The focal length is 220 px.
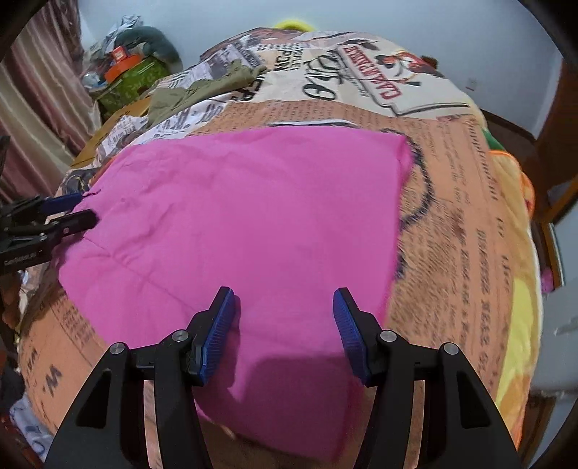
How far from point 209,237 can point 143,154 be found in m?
0.166

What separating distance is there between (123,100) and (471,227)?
6.094ft

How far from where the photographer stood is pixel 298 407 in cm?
8.9

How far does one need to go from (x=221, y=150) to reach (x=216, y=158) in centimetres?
1.3

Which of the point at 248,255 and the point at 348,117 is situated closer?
the point at 248,255

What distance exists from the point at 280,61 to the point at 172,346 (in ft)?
2.025

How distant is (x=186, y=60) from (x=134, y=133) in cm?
140.5

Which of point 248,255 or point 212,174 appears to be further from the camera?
point 212,174

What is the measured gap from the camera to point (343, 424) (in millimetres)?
83

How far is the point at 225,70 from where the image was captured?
0.494 meters

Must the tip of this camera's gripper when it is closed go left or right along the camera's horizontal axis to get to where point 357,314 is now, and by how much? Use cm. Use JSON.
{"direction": "right", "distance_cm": 3.2}

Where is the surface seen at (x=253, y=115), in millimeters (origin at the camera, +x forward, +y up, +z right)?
(305, 190, -45)

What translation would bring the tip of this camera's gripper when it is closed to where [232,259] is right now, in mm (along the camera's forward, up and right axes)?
(11, 24, -33)

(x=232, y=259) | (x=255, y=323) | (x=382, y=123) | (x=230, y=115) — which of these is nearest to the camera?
(x=255, y=323)

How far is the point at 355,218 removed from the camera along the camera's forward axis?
0.150 metres

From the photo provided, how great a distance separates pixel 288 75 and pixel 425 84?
0.822 feet

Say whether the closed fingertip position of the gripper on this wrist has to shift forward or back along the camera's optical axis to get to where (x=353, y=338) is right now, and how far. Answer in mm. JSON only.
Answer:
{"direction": "back", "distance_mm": 47}

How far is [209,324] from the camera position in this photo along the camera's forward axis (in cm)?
8.6

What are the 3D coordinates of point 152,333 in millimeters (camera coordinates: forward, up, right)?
(109, -57, -79)

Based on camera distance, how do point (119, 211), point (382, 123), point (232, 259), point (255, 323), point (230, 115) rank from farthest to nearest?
point (230, 115) > point (382, 123) > point (119, 211) > point (232, 259) > point (255, 323)

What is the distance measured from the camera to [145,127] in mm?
401

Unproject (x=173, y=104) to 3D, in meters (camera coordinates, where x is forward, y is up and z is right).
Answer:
(0.404, 0.313, -0.252)

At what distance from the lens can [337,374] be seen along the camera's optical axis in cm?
9.9

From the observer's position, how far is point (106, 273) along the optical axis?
128 millimetres

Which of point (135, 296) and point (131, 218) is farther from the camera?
point (131, 218)

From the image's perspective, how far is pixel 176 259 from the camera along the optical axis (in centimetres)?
14.0

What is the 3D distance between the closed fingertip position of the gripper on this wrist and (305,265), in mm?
25
